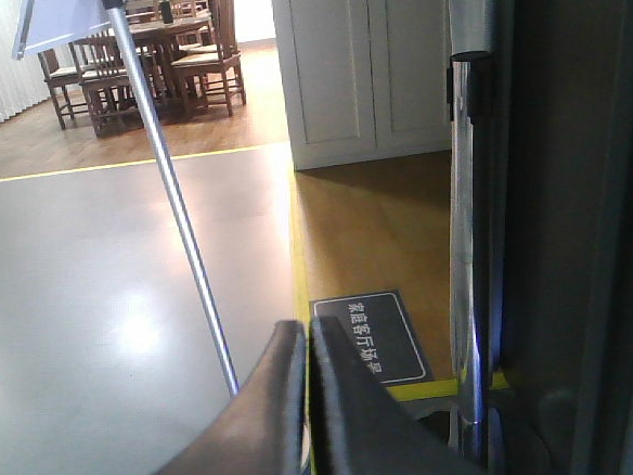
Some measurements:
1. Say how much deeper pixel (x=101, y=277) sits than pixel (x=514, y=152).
My estimate is 1.19 meters.
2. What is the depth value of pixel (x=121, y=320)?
1.92 meters from the camera.
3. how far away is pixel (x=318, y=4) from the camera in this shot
I'd say 2.70 meters.
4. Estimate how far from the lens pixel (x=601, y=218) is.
0.32 meters from the camera.
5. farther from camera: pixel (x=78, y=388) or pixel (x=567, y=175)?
That's pixel (x=78, y=388).
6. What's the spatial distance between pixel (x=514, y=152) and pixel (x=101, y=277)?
About 1.78 meters, straight-line.
